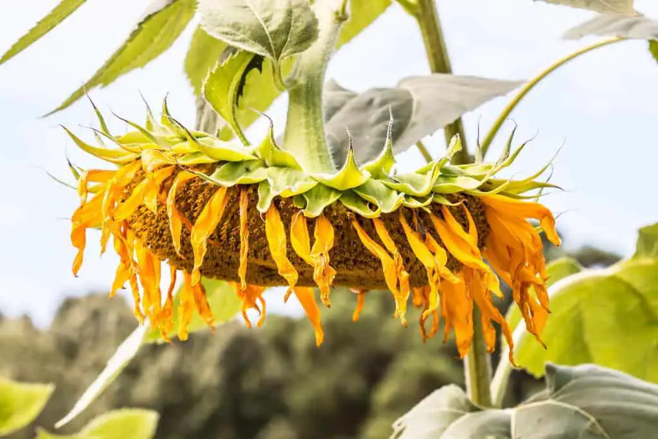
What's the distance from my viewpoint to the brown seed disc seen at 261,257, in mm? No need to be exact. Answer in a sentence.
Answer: The depth of the brown seed disc seen at 261,257 is 619 millimetres.
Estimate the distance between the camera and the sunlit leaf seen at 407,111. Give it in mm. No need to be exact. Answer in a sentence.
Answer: The estimated depth of the sunlit leaf seen at 407,111 from the camera is 733 millimetres.
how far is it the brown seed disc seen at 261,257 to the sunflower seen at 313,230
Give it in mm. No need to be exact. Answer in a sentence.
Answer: In the real scene, the brown seed disc seen at 261,257 and the sunflower seen at 313,230 are separated by 30 millimetres, point to point.
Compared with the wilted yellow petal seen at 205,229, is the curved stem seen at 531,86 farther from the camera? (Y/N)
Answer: Y
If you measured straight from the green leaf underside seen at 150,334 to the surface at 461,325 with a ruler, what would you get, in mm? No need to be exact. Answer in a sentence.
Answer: The direct distance between the green leaf underside seen at 150,334 and the surface at 461,325 works out to 253 millimetres.
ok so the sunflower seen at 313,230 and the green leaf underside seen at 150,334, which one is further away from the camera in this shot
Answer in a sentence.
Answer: As for the sunflower seen at 313,230 and the green leaf underside seen at 150,334, the farther away is the green leaf underside.
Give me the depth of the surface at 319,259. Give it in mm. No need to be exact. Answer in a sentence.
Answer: Along the camera's viewing axis, the surface at 319,259 is 596 millimetres out.
